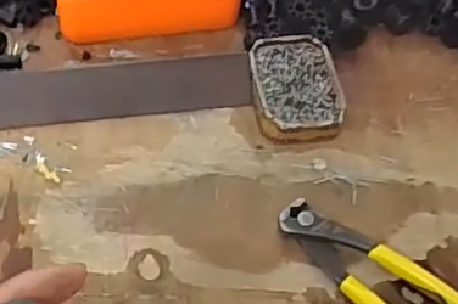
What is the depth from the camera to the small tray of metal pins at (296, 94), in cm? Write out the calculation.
Edge pixels: (296, 35), (296, 141)
Physical size parallel to the image plane ≈ 7.8 cm
Apparent size = 141 - 35 = 106 px
Focal length ≈ 690 px
Depth = focal length · physical size / apparent size = 690 · 7.8 / 106 = 50.8 cm
